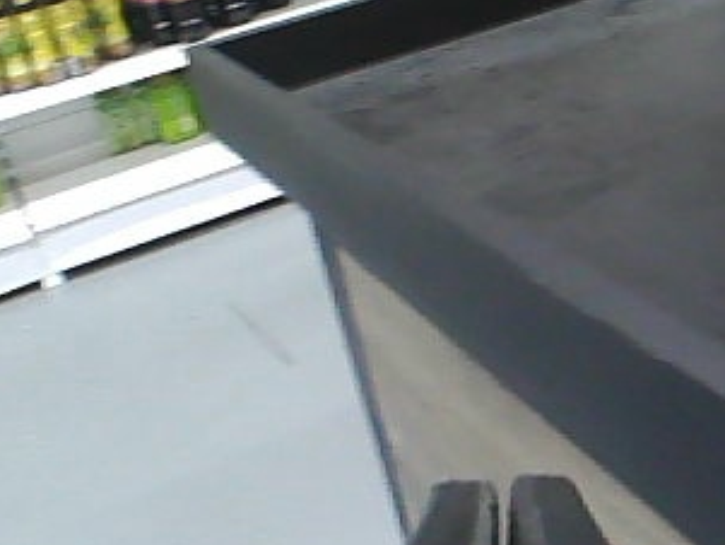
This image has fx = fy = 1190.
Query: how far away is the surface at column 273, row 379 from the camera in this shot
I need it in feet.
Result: 7.3 feet
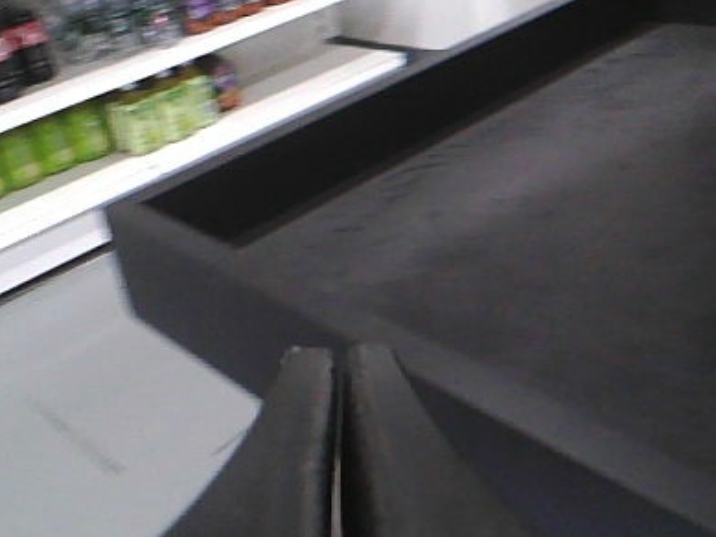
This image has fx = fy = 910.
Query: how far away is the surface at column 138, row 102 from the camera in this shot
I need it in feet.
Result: 8.1 feet
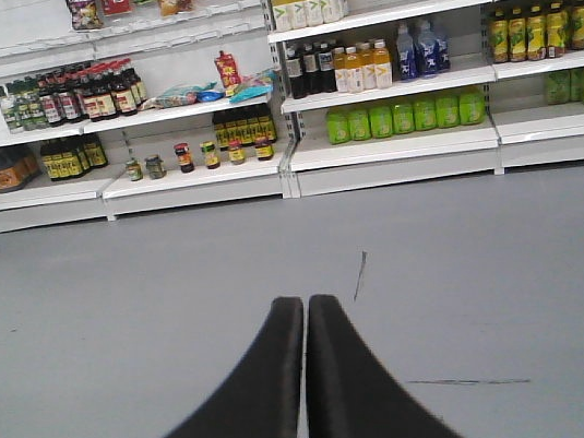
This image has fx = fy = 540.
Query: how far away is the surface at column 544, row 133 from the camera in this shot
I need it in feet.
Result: 7.0 feet
